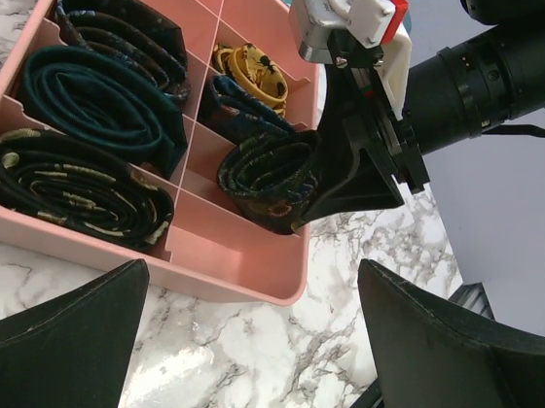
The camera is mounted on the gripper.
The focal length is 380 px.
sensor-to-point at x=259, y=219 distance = 12.0 inches
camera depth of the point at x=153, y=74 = 11.1 inches
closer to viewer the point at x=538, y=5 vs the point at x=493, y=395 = the point at x=493, y=395
